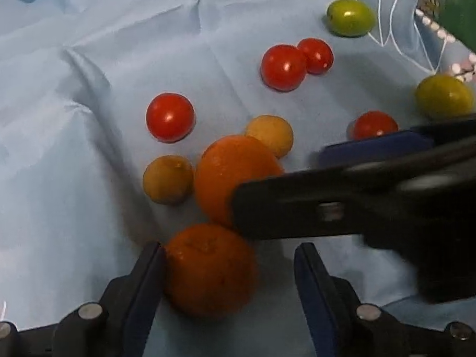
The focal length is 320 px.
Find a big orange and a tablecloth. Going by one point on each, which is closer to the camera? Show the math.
Big orange: at (229, 175), depth ≈ 13.4 cm
Tablecloth: at (89, 48), depth ≈ 20.8 cm
Compare the depths: 13.4 < 20.8
Closer to the camera: big orange
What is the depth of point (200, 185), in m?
0.14
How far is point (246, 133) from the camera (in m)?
0.17
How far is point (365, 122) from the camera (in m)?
0.17
